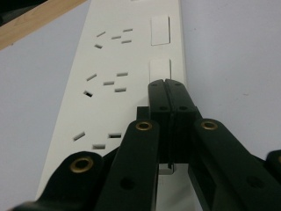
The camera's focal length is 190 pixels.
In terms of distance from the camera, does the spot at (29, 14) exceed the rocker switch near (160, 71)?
yes
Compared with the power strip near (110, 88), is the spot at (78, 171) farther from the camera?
no
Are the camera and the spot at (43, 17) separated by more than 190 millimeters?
yes
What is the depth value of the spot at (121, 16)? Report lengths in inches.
The camera is 6.6 inches from the spot at (121, 16).
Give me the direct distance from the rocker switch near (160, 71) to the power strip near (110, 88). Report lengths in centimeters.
Approximately 3.6 centimeters.
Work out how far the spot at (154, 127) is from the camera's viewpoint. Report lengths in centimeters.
The camera is 7.7 centimeters from the spot at (154, 127).
